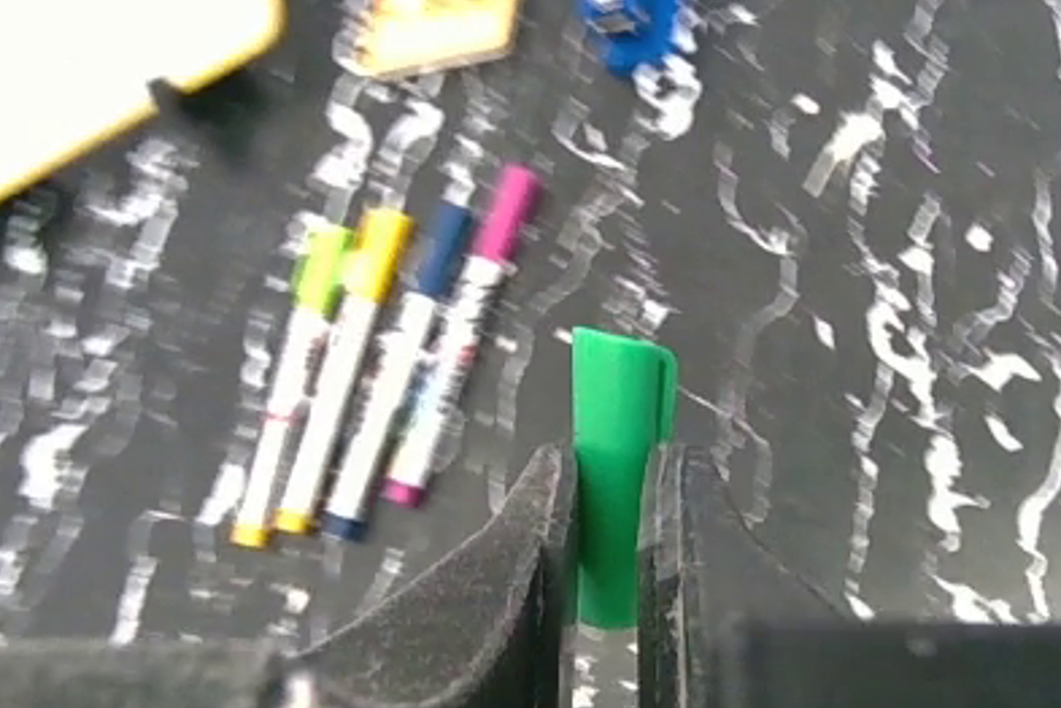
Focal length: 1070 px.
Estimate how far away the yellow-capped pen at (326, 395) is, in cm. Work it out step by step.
Real size ~ 13.9 cm
Edges: (282, 527), (389, 212)
Apparent size = sqrt((389 - 282)**2 + (527 - 212)**2) = 333 px
Depth = focal length * real size / apparent size = 1070 * 13.9 / 333 = 44.7 cm
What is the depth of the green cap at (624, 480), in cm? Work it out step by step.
Real size ~ 4.0 cm
Edges: (624, 339), (624, 628)
Apparent size = 628 - 339 = 289 px
Depth = focal length * real size / apparent size = 1070 * 4.0 / 289 = 14.8 cm
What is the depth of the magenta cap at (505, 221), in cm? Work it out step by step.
Real size ~ 4.1 cm
Edges: (491, 260), (525, 169)
Apparent size = sqrt((525 - 491)**2 + (260 - 169)**2) = 97 px
Depth = focal length * real size / apparent size = 1070 * 4.1 / 97 = 45.2 cm
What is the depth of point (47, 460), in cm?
50.7
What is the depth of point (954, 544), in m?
0.315
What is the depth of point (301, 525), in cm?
41.7
